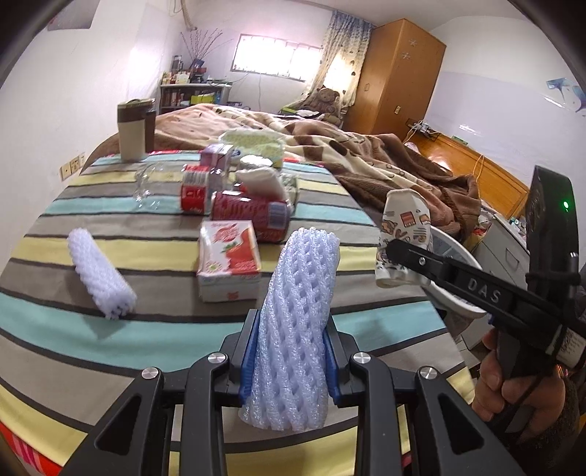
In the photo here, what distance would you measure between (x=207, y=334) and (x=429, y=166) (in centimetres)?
131.9

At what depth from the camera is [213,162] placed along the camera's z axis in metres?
0.276

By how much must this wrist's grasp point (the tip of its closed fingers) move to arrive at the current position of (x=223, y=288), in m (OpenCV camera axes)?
(-0.055, -0.009, 0.047)

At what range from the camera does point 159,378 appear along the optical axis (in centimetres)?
6.2

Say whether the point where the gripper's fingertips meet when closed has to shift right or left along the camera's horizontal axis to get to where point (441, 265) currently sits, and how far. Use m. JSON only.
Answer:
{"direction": "right", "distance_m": 0.088}

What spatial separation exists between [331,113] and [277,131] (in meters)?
1.716

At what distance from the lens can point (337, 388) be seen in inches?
2.71

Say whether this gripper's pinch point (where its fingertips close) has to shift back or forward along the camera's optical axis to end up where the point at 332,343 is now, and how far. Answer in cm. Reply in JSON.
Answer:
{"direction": "back", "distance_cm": 4.1}

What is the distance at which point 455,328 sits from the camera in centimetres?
28.7

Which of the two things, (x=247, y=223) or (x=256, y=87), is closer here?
(x=247, y=223)

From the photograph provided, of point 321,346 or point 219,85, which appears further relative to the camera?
point 219,85

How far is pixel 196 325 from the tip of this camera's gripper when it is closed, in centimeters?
8.6

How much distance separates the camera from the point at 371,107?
181.2cm

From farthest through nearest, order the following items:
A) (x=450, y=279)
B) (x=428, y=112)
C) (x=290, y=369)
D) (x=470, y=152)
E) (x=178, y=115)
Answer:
(x=428, y=112)
(x=470, y=152)
(x=178, y=115)
(x=450, y=279)
(x=290, y=369)

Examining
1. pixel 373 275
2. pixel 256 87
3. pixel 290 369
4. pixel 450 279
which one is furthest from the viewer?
pixel 256 87

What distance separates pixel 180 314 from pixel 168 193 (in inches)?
8.52

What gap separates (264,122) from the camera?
1.162m

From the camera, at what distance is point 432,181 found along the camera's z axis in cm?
97.7

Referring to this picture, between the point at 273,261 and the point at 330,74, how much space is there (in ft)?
9.226

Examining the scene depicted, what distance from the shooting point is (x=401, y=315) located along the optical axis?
0.737ft

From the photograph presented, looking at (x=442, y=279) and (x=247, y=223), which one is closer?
(x=442, y=279)

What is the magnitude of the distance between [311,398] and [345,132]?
1207 millimetres

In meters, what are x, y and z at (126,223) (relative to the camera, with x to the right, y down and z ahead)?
(-0.209, -0.042, 0.228)

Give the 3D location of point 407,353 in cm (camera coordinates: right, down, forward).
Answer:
(11.5, 9.6, 18.7)

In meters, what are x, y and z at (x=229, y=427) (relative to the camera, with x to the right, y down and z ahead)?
(-0.040, 0.111, 0.111)

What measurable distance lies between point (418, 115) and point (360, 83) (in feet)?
2.624

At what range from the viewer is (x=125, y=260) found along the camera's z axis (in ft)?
0.620
